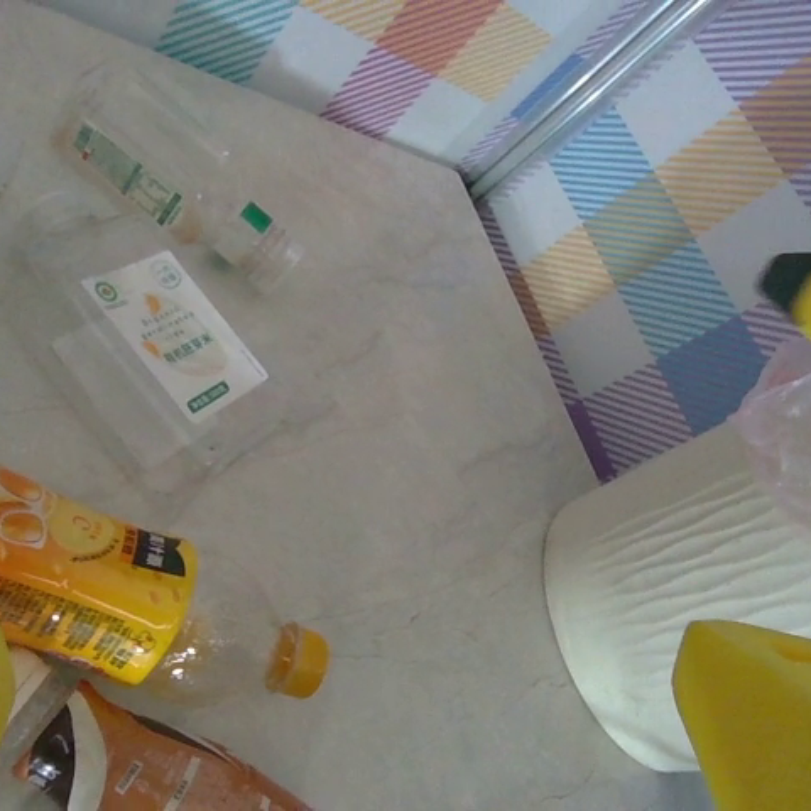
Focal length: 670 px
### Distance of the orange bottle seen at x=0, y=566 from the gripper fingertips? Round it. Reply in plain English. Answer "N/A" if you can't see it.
Distance from the claw tips to the orange bottle seen at x=0, y=566 is estimated at 18 cm.

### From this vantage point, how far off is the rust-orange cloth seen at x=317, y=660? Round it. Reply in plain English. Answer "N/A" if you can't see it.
N/A

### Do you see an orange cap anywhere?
Yes.

